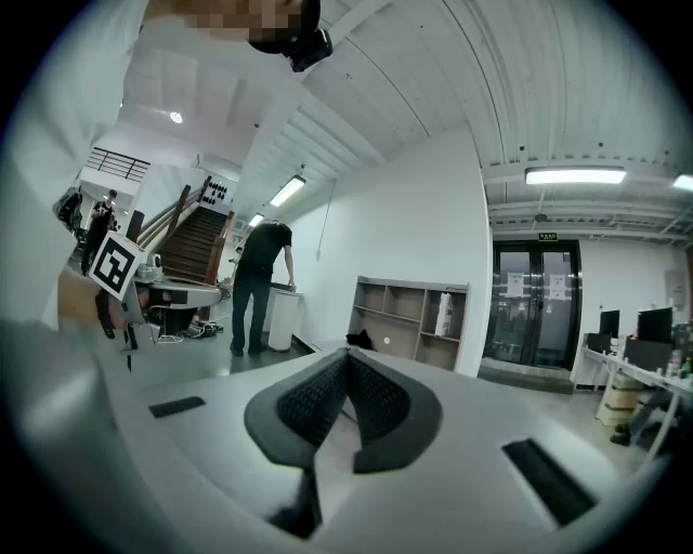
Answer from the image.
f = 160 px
Camera distance of the spot at <358, 292>?
[a] 0.70 metres
[b] 1.46 metres
[c] 0.34 metres
[d] 0.16 metres
Answer:
[b]
Camera distance of the spot at <436, 297>?
[a] 1.04 metres
[b] 1.64 metres
Answer:
[a]
Camera distance of the spot at <258, 241>?
[a] 7.01 metres
[b] 3.29 metres
[c] 1.54 metres
[d] 14.93 metres
Answer:
[c]
Camera distance of the spot at <410, 132>?
[a] 2.97 metres
[b] 1.39 metres
Answer:
[b]
Camera distance of the spot at <432, 192>?
[a] 1.77 metres
[b] 1.23 metres
Answer:
[b]
Camera distance of the spot at <342, 181>?
[a] 2.34 metres
[b] 1.24 metres
Answer:
[a]
How much distance separates the camera from the spot at <380, 173>?
[a] 2.78 metres
[b] 1.12 metres
[c] 4.38 metres
[d] 1.76 metres
Answer:
[d]
